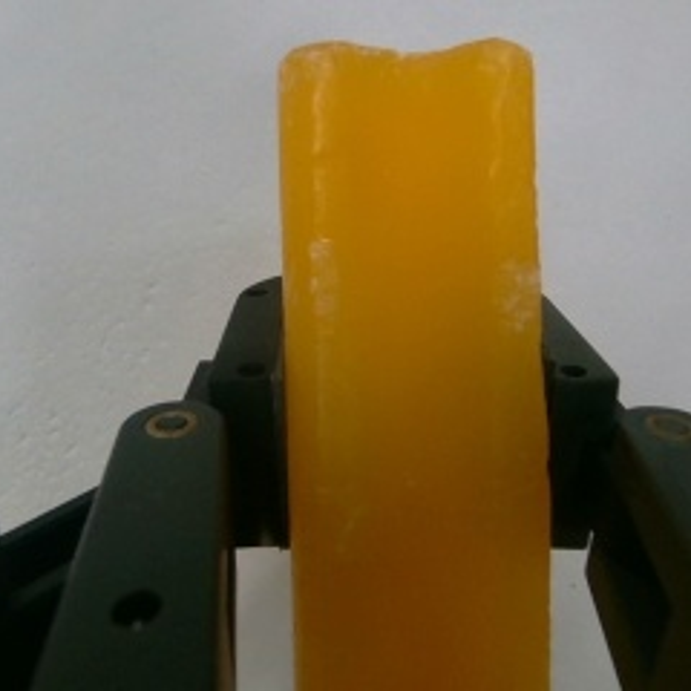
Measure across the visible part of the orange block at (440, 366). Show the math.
Real size ≈ 3.3 cm
Opposite edges: (287, 370), (543, 364)
Size in the image = sqrt((543 - 287)^2 + (370 - 364)^2) = 256 px
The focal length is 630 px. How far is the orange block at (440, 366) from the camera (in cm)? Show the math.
Distance from the camera = focal length * real size / size in the image = 630 * 3.3 / 256 = 8.1 cm
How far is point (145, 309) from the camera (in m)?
0.159
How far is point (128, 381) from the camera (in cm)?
15.8
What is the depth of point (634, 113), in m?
0.163
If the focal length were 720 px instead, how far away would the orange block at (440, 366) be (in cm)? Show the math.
Distance from the camera = focal length * real size / size in the image = 720 * 3.3 / 256 = 9.3 cm
